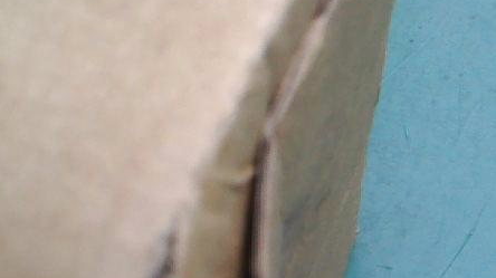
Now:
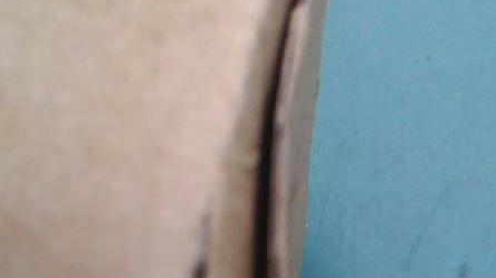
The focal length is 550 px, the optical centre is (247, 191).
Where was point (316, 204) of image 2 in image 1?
[429, 80]
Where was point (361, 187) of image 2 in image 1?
[495, 66]
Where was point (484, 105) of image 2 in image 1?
out of view
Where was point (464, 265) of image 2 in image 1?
out of view
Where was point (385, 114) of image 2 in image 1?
out of view
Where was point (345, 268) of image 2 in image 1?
[461, 161]
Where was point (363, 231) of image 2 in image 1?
[492, 119]
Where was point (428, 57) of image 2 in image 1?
out of view
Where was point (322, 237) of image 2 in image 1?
[432, 119]
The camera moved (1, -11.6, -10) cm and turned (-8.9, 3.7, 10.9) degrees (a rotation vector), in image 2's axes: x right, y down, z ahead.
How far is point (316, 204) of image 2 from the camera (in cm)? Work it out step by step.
In image 1: (429, 80)
Lens distortion: small
Without the rotation = (429, 80) rotated by (8.9, -3.7, -10.9) degrees = (365, -40)
Parallax in y = -40 − 204 = -244 px
Pixels from centre = -40 − 191 = -231 px
Depth = (focal length × move down − pixels from centre × move ahead) ÷ parallax = (550 × (-11.6) − (-231) × (-10)) ÷ (-244) = (-6380 − 2310) ÷ (-244) = -8690 ÷ (-244) = 35.6 cm
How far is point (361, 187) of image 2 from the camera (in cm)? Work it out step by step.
In image 1: (495, 66)
Lens distortion: small
Without the rotation = (495, 66) rotated by (8.9, -3.7, -10.9) degrees = (429, -67)
Parallax in y = -67 − 187 = -254 px
Pixels from centre = -67 − 191 = -258 px
Depth = (focal length × move down − pixels from centre × move ahead) ÷ parallax = (550 × (-11.6) − (-258) × (-10)) ÷ (-254) = (-6380 − 2580) ÷ (-254) = -8960 ÷ (-254) = 35.3 cm
